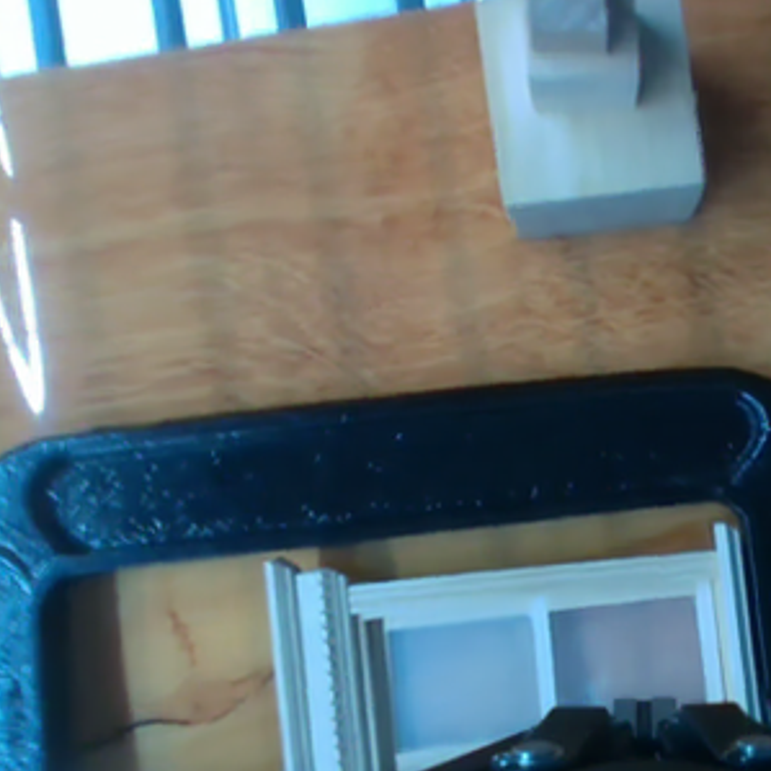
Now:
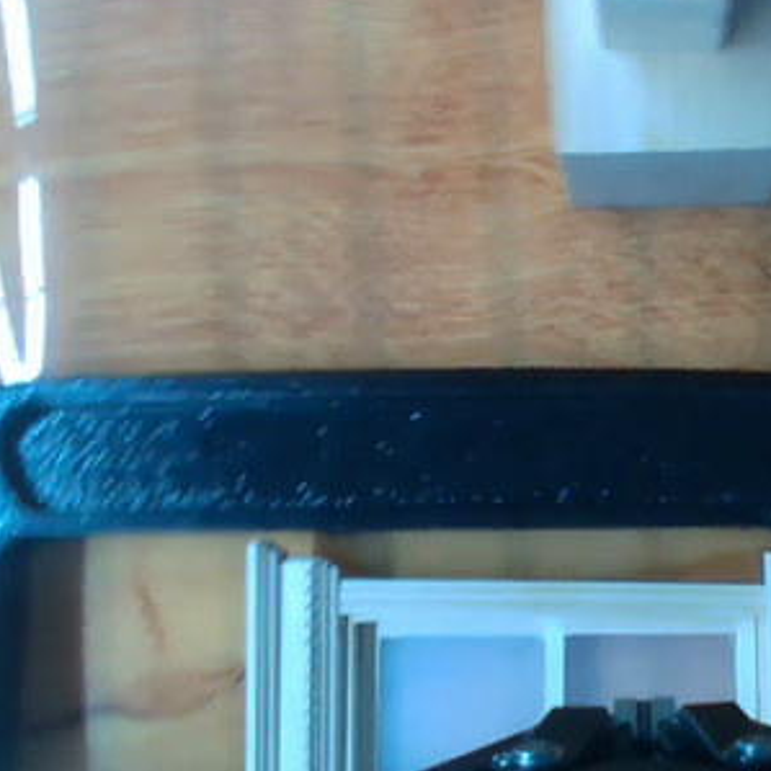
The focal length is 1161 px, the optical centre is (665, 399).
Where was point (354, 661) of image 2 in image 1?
[367, 654]
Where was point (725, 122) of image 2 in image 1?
[646, 163]
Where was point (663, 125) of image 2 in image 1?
[593, 170]
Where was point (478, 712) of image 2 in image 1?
[480, 686]
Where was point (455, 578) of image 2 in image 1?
[448, 573]
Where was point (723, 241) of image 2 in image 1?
[653, 256]
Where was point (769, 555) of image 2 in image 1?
[718, 525]
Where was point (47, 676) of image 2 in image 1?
[96, 695]
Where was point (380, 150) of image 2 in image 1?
[343, 204]
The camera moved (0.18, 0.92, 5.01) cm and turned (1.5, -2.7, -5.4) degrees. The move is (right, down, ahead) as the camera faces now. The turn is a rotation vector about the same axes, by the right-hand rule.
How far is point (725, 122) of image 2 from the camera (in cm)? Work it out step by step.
Match in image 1: (646, 163)
Lens distortion: small
Corrected for the turn = (646, 163) rotated by (-1.5, 2.7, 5.4) degrees = (721, 196)
Disparity in y = 196 − 122 = 74 px
Pixels from centre = 196 − 399 = -203 px
Depth = (focal length × move down − pixels from centre × move ahead) / disparity = (1161 × 0.92 − (-203) × 5.01) / 74 = (1068.12 − (-1017.03)) / 74 = 2085.15 / 74 = 28.2 cm
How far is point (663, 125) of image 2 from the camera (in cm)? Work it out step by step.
Match in image 1: (593, 170)
Lens distortion: small
Corrected for the turn = (593, 170) rotated by (-1.5, 2.7, 5.4) degrees = (668, 199)
Disparity in y = 199 − 125 = 74 px
Pixels from centre = 199 − 399 = -200 px
Depth = (focal length × move down − pixels from centre × move ahead) / disparity = (1161 × 0.92 − (-200) × 5.01) / 74 = (1068.12 − (-1002)) / 74 = 2070.12 / 74 = 28.0 cm
